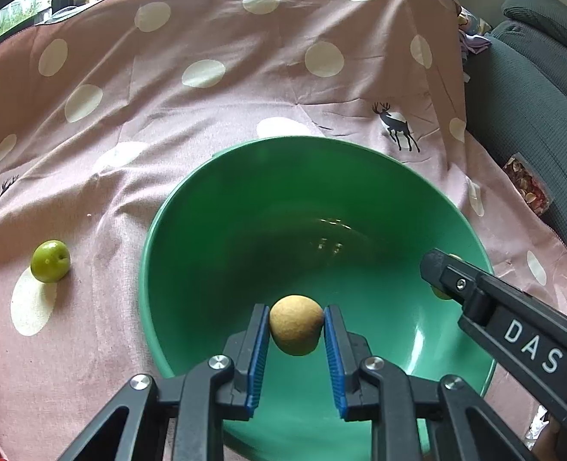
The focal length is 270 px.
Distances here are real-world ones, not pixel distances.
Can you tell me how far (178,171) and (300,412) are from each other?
0.744ft

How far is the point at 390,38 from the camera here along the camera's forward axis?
346mm

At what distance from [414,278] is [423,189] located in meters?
0.07

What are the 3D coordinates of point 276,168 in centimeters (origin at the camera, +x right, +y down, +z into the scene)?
(-0.5, -4.5, 19.0)

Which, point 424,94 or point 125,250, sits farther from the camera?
point 424,94

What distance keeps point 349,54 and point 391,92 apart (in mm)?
100

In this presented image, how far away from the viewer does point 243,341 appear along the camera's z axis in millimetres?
88

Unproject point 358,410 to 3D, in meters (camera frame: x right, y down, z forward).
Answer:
(0.021, 0.050, 0.059)

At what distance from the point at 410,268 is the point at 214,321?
0.15 m

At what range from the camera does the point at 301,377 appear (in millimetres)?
153

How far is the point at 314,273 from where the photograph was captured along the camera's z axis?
0.20 m

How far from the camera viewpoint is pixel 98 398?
116 mm

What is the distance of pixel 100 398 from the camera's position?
11.6 centimetres

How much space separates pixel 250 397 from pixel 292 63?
449 millimetres

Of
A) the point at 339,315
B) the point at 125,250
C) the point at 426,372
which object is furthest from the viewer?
the point at 125,250

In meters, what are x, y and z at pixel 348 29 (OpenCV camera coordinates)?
(0.107, -0.360, 0.358)

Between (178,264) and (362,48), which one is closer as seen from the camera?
(178,264)

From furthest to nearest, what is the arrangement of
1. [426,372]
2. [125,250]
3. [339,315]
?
1. [125,250]
2. [426,372]
3. [339,315]

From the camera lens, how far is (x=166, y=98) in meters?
0.32

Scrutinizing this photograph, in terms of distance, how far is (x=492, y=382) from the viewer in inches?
6.43

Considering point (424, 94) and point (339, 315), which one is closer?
point (339, 315)

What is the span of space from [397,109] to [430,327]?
14.63 inches

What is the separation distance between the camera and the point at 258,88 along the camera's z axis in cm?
36.8
